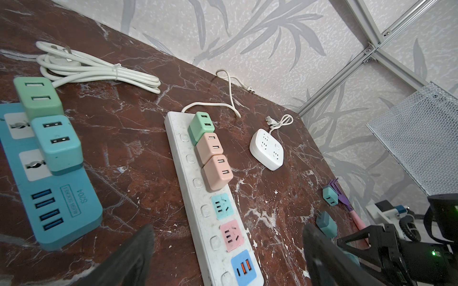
> Relative to the photo, should the long white power strip at [231, 268] be pushed down or up so it arrives at the teal socket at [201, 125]?
Options: up | down
up
> Judging by the image, which way, down or up, should the teal socket go to reach the small blue power strip at [62, 206]?
Options: up | down
down
> Say the robot moves its gripper 0.04 metres forward in the direction it's pointing. Would the fingertips end up past where they'd be level with the long white power strip at [231, 268]?
Options: Yes | No
No
> For the small blue power strip at [62, 206] to end up at the teal socket, does it shift right or left?
Options: left | right
right
> To reach where the small blue power strip at [62, 206] sits, must the teal socket move closer to the camera or farther from the camera?
Options: farther | closer
closer
> With respect to the small blue power strip at [62, 206], is the long white power strip at [231, 268] on the right or the left as seen in the photo?
Options: right | left
right
